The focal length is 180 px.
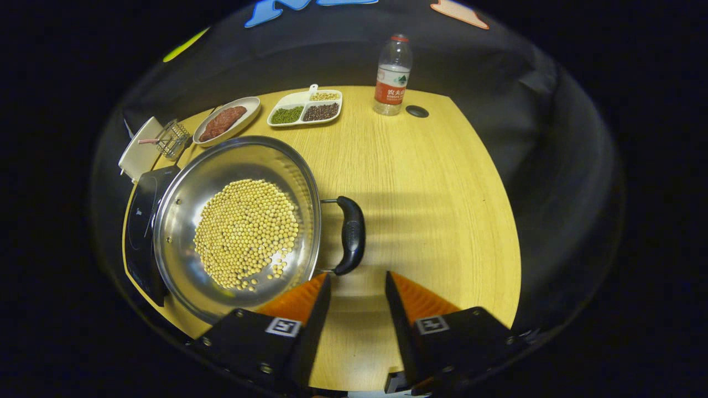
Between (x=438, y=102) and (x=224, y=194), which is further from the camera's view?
(x=438, y=102)

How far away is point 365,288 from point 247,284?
0.151 meters

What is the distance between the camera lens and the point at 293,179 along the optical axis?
0.208 metres

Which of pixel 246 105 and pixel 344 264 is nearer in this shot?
pixel 344 264

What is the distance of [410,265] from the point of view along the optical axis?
0.194 metres

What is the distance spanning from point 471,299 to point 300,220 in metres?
0.261

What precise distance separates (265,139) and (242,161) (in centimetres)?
6.4

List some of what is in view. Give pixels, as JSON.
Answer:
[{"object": "steel pot", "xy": [182, 221]}, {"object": "water bottle", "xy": [391, 77]}, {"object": "black induction cooktop", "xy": [141, 218]}]

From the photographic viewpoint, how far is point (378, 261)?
0.198 meters

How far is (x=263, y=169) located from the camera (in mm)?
235

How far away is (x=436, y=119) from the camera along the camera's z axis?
1.078ft

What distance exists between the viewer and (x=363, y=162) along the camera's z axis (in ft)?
0.879

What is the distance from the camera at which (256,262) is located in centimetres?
19.2

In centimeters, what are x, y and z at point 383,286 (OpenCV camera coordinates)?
(3.2, 10.9, 18.2)

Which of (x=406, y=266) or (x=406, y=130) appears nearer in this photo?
(x=406, y=266)

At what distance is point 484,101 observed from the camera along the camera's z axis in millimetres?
345

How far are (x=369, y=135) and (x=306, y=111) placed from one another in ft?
0.523

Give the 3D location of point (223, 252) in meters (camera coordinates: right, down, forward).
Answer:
(-0.188, 0.080, 0.195)
